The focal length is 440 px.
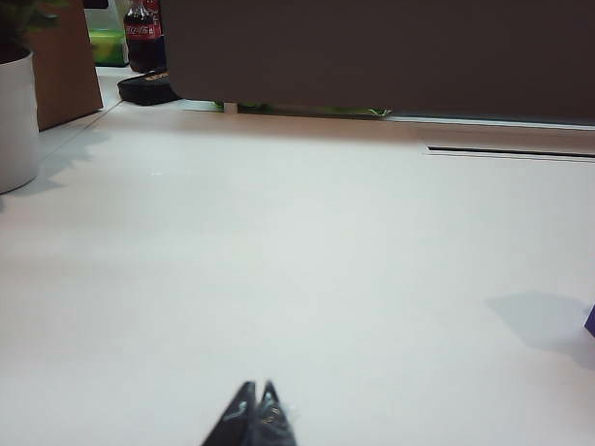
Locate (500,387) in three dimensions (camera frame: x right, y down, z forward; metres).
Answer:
(0.133, 0.108, 0.289)

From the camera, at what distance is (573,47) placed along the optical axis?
689 millimetres

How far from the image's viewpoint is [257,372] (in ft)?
0.961

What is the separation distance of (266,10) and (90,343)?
0.567 metres

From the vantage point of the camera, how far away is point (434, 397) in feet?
0.922

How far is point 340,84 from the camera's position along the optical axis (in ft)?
2.422

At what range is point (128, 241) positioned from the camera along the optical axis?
420 mm

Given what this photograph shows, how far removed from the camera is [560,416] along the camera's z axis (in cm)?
27.1

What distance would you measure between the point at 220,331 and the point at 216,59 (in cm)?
54.0

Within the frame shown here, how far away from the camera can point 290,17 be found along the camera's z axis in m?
0.689

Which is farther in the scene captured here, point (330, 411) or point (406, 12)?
point (406, 12)

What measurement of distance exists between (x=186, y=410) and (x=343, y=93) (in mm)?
601

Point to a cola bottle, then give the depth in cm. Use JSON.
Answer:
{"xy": [140, 32], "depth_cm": 96.5}

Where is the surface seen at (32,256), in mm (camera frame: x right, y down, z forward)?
(-235, 30, 394)

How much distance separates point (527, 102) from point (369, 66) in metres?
0.275

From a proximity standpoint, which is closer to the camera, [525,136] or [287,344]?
[287,344]

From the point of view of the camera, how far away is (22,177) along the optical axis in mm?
504

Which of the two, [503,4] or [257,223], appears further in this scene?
[503,4]
